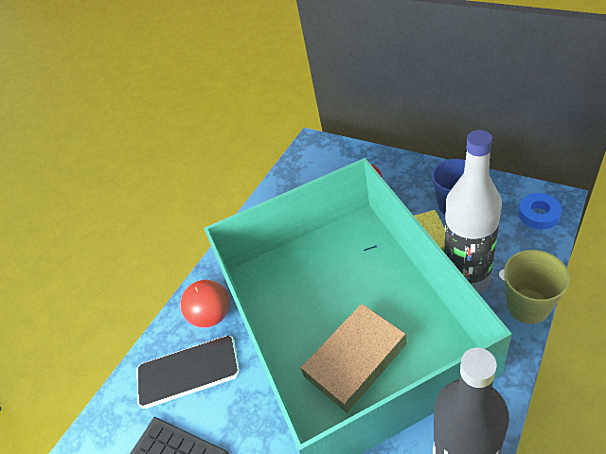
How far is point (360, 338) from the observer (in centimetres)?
77.9

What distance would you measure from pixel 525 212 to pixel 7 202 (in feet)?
7.68

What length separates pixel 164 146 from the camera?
2547mm

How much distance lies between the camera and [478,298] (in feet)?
2.27

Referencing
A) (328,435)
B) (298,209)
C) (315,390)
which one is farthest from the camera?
(298,209)

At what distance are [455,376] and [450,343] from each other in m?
0.12

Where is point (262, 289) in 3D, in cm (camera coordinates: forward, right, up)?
(91.3, -6.9, -10.9)

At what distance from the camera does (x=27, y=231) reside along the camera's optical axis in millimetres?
2322

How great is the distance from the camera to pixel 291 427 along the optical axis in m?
0.63

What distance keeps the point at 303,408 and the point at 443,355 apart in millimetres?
221

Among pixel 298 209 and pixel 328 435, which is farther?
pixel 298 209

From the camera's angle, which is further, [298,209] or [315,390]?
[298,209]

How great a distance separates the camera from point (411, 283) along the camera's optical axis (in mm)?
864

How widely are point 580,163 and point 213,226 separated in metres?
0.71

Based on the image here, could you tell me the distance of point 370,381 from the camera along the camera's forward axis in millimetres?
754

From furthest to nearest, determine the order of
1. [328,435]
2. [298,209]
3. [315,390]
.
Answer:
[298,209] > [315,390] > [328,435]

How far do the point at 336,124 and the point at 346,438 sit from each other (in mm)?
796

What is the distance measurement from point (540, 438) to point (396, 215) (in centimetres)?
93.2

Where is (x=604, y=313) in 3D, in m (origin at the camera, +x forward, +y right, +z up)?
(1.579, 0.945, -0.272)

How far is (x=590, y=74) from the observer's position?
85.5cm

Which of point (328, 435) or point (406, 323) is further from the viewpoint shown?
point (406, 323)

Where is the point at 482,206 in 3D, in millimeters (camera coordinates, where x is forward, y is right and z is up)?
(681, 239, 27)

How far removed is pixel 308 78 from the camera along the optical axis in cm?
270.8
